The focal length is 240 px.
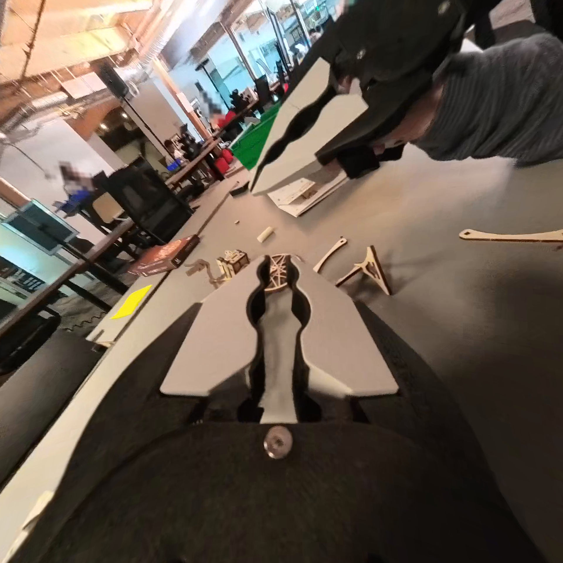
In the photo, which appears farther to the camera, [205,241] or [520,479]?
[205,241]

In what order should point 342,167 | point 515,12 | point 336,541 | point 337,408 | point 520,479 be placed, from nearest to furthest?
point 336,541
point 337,408
point 520,479
point 342,167
point 515,12

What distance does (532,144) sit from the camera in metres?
0.174

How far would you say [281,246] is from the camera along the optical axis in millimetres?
322

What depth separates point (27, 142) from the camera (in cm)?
489.5

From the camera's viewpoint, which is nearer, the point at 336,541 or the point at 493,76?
the point at 336,541

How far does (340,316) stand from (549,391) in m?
0.103

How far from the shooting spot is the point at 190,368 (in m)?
0.069

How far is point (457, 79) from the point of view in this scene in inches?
6.17

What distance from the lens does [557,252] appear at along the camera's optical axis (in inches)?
5.44

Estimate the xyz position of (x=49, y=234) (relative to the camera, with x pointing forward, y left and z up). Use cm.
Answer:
(161.7, 159.1, 32.0)

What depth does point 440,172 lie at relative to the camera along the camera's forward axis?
24.5 cm

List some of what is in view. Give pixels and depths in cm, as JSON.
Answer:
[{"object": "curved strip", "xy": [329, 256], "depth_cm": 24.8}, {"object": "grey desk", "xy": [426, 243], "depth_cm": 19.3}, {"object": "dark box", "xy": [166, 257], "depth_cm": 52.0}, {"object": "grey sleeve", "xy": [499, 97], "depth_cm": 15.7}, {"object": "triangular bracket", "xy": [370, 271], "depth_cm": 19.2}, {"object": "latticed wooden wheel", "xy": [277, 279], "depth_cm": 26.2}]

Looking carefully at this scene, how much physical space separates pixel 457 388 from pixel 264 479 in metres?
0.123

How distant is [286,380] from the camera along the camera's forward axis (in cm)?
17.8

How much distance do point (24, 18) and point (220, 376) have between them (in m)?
5.718

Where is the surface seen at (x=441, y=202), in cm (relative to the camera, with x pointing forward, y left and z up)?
(21.6, -14.6, 7.2)

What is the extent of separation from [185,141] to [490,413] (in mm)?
3859
